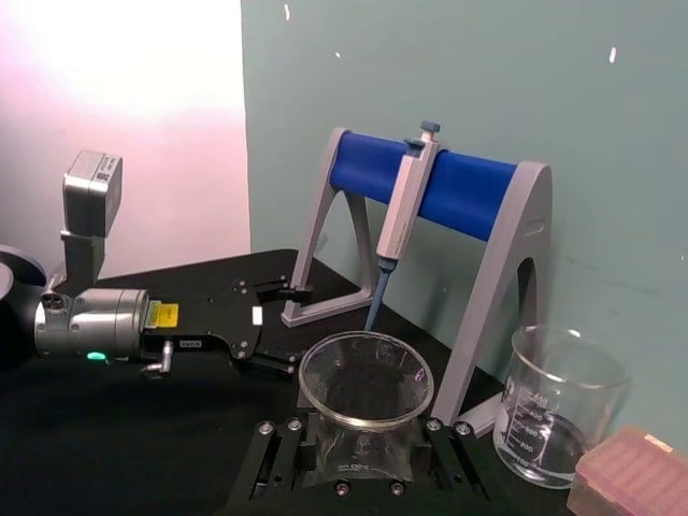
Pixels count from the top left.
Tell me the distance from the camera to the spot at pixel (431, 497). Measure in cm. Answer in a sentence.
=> I'd estimate 10.8 cm.
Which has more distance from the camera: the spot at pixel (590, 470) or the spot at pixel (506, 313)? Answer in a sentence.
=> The more distant is the spot at pixel (506, 313).
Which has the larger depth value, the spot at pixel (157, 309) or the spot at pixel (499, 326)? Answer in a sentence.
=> The spot at pixel (499, 326) is further away.
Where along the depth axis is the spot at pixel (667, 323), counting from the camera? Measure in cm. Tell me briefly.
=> 35.5 cm, roughly.
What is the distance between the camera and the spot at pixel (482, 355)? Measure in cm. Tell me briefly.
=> Approximately 53.1 cm.
